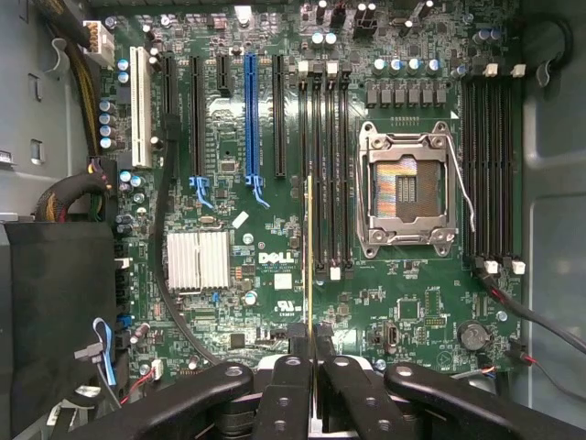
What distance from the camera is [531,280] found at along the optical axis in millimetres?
273

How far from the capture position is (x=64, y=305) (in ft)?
0.64

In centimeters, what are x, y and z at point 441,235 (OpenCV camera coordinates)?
(11.3, 0.8, 27.2)

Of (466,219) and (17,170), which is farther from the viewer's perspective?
(466,219)

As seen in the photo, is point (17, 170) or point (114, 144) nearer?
point (17, 170)

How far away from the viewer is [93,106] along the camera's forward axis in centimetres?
26.3

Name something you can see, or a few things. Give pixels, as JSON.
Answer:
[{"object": "ram", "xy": [309, 248]}]

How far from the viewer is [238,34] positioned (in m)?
0.27

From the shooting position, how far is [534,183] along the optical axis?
26.9cm

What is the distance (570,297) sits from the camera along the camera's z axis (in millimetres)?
237

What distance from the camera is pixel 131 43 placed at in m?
0.27

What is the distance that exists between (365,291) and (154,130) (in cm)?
20.2

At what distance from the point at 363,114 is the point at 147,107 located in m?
0.16

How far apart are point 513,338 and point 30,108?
14.64 inches

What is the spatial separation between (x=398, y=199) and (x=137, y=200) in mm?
198

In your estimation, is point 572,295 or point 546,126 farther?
point 546,126

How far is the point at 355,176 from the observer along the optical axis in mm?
275

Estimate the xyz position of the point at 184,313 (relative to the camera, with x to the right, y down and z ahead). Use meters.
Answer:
(-0.083, 0.069, 0.277)
